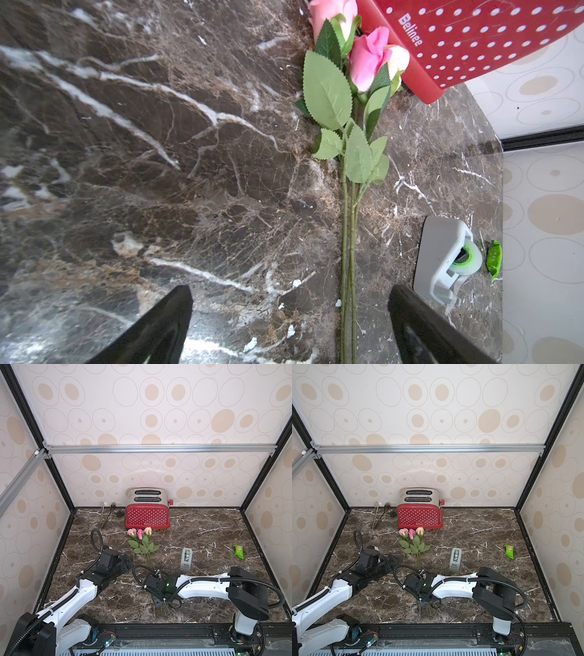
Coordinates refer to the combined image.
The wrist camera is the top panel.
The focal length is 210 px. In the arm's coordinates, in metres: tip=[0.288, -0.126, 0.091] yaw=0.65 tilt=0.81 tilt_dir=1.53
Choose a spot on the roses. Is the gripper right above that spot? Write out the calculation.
Roses: at (368, 59)
Going straight down, the gripper lands at: (231, 260)
Error right in the picture ≈ 0.123 m
Error up in the picture ≈ 0.183 m
Picture right, in the arm's axes = (cos(yaw), sin(yaw)) = (cos(0.65), sin(0.65)) = (0.796, 0.605)
Picture up, in the arm's axes = (-sin(yaw), cos(yaw)) = (-0.605, 0.796)
Move = error right · picture right + error up · picture up = 0.123 · (0.796, 0.605) + 0.183 · (-0.605, 0.796) = (-0.013, 0.220) m
Target = tip + move = (0.288, -0.126) + (-0.013, 0.220) = (0.275, 0.094) m
Distance to move = √((-0.013)² + 0.220²) = 0.220 m
Lined up (within 0.02 m)? 0.220 ≥ 0.02, so no
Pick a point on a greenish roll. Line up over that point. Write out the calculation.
Greenish roll: at (472, 263)
Going straight down, the gripper lands at: (231, 260)
Error right in the picture ≈ 0.322 m
Error up in the picture ≈ -0.035 m
Picture right, in the arm's axes = (cos(yaw), sin(yaw)) = (cos(0.65), sin(0.65)) = (0.796, 0.605)
Picture up, in the arm's axes = (-sin(yaw), cos(yaw)) = (-0.605, 0.796)
Move = error right · picture right + error up · picture up = 0.322 · (0.796, 0.605) + (-0.035) · (-0.605, 0.796) = (0.277, 0.167) m
Target = tip + move = (0.288, -0.126) + (0.277, 0.167) = (0.565, 0.041) m
Distance to move = √(0.277² + 0.167²) = 0.323 m
Lined up before the move (within 0.02 m)? 0.323 ≥ 0.02, so no
